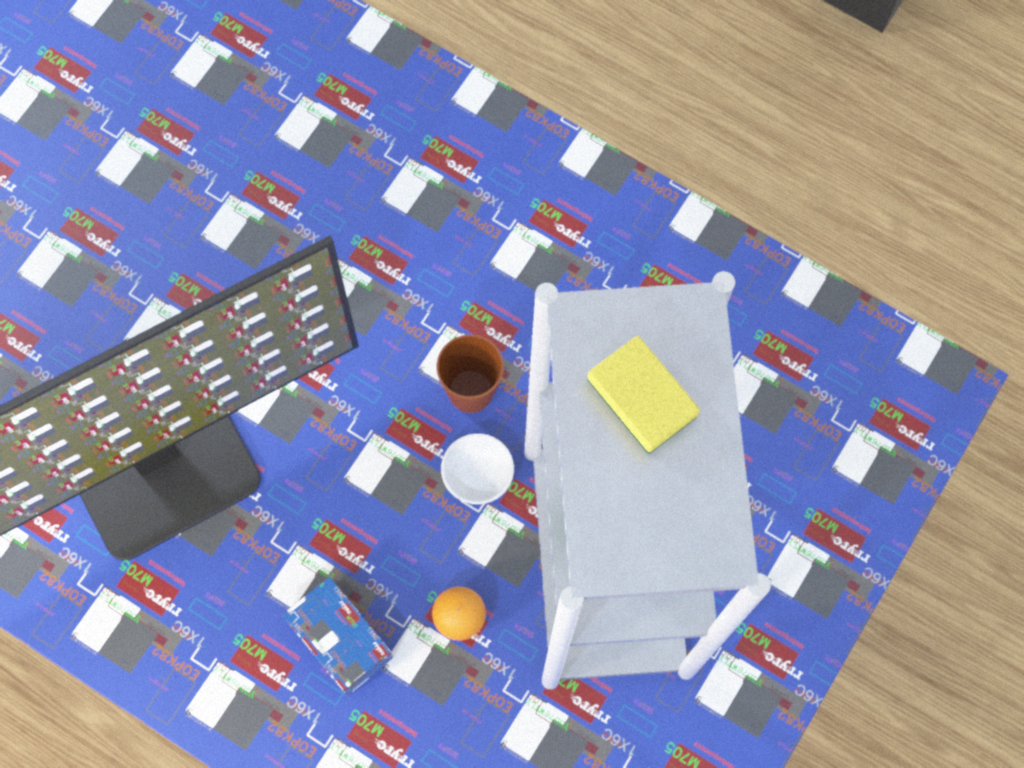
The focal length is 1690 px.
Q: What's the as-the-crow-flies distance from the sponge at (643, 394) to the box at (338, 636)?
[1] 37 cm
[2] 69 cm
[3] 127 cm
[4] 20 cm
A: 2
Q: Please tell me the depth of the box at (338, 636) as seen from the camera.
[1] 116 cm
[2] 389 cm
[3] 714 cm
[4] 212 cm
A: 4
Q: How far would I have to move to get from the surface at (132, 523) to the bowl at (477, 469) in a straight line?
[1] 96 cm
[2] 46 cm
A: 2
Q: The surface at (569, 427) or the monitor at (172, 407), which one's closer?
[1] the surface at (569, 427)
[2] the monitor at (172, 407)
A: 1
Q: Is the surface at (94, 389) in front of the sponge at (643, 394), as seen from the camera?
[1] Yes
[2] No
A: 2
